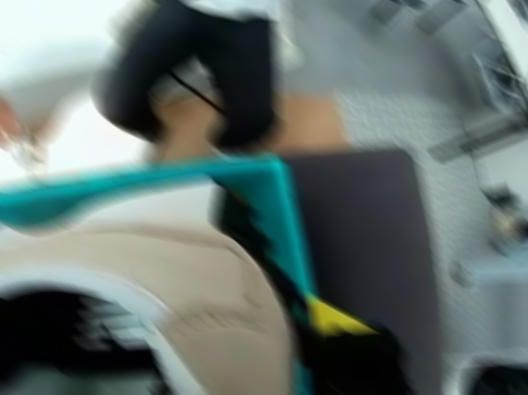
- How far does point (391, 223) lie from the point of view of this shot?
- It's about 0.45 m away.
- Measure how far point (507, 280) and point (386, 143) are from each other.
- My estimate is 1.48 m.
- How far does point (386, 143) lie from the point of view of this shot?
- That's 1.49 m.
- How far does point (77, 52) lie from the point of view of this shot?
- That's 1.05 m.
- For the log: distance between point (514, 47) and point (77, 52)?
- Just about 2.04 m.
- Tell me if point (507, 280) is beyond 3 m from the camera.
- no
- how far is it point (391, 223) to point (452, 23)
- Roughly 2.73 m.
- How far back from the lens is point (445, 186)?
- Somewhere near 1.57 m.
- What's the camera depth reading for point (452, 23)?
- I'd say 2.02 m.
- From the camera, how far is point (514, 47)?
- The camera is 0.92 m from point (514, 47).
